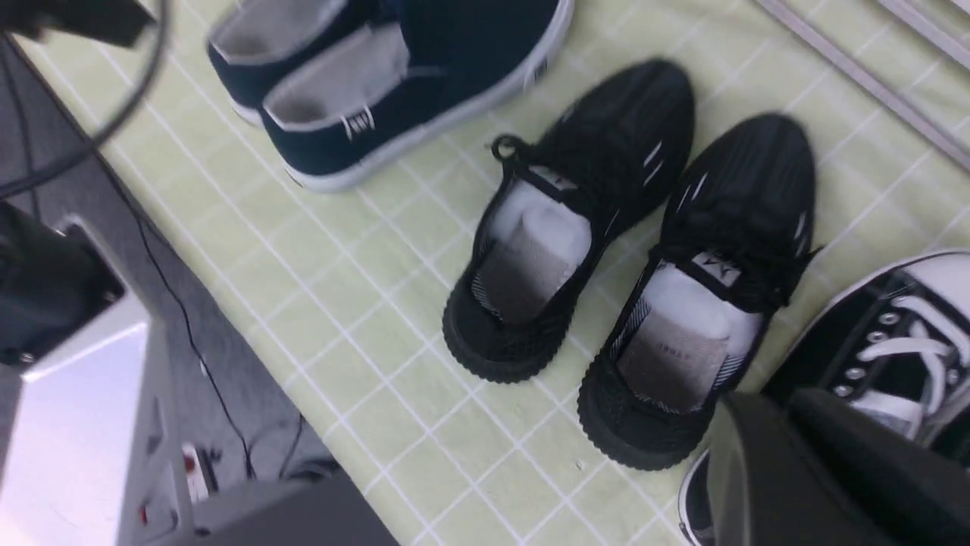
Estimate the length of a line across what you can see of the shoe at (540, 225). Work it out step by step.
True size: about 25.3 cm
Edge pixels: (451, 352), (657, 61)
Size in pixels = sqrt((657 - 451)^2 + (352 - 61)^2) = 357 px
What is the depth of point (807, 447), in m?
0.092
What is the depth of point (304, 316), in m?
0.509
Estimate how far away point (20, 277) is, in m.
0.443
